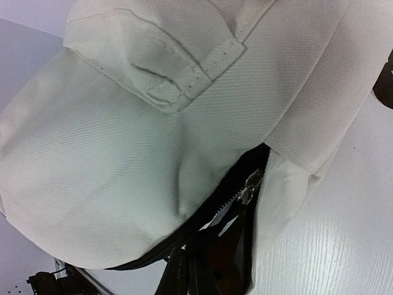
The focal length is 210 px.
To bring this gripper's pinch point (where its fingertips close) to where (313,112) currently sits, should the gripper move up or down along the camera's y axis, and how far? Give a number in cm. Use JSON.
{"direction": "up", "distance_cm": 7.1}

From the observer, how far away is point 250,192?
110 millimetres

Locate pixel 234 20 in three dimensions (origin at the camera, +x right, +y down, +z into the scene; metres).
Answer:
(0.025, -0.075, 0.107)

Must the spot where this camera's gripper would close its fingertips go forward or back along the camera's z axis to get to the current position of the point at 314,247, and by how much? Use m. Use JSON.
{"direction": "forward", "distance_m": 0.082}

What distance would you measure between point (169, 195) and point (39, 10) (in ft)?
2.38

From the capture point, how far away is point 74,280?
440 millimetres

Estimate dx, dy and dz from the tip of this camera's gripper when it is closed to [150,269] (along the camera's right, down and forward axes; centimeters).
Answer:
(-7.3, 15.3, 21.8)

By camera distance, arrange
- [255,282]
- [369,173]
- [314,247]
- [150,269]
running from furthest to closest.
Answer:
[150,269]
[255,282]
[314,247]
[369,173]

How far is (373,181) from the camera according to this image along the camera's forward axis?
14.7 centimetres

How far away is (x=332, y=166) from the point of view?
6.89 inches

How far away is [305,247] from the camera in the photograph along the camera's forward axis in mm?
181

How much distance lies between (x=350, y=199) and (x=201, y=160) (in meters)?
0.16

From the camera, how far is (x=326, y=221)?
173 millimetres

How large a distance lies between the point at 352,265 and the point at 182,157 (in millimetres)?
203

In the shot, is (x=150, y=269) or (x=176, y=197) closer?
(x=176, y=197)

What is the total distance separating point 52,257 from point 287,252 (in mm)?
758

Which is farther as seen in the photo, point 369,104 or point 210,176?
point 369,104

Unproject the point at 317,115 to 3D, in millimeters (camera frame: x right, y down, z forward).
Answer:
(72, -19, 106)

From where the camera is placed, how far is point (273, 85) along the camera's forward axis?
4.13 inches

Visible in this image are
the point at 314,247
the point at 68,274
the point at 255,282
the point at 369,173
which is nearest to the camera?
the point at 369,173

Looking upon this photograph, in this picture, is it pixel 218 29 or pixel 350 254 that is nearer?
pixel 218 29

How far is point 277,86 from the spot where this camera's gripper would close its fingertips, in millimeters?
96

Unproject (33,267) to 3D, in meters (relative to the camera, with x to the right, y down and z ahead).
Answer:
(-0.540, 0.409, 0.501)

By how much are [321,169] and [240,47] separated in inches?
5.69

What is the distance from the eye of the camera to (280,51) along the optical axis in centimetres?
10.2

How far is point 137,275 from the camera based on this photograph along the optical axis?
1.096 ft

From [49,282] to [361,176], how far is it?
655mm
